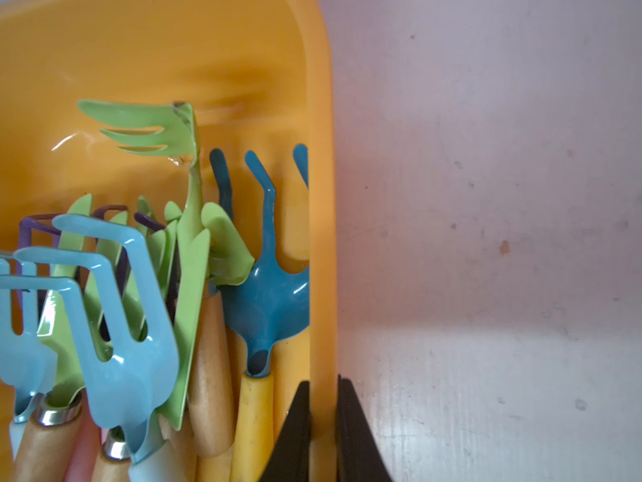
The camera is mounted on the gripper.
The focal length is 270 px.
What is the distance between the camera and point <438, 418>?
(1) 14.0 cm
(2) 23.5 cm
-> 1
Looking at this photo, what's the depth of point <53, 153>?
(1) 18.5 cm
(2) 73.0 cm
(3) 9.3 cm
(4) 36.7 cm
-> 1
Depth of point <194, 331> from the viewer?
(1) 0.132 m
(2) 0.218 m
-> 1
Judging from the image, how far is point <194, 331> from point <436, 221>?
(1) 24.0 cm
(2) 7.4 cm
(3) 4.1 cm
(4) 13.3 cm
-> 4
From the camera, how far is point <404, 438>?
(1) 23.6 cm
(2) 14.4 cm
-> 2
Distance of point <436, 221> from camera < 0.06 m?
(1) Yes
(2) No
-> 2
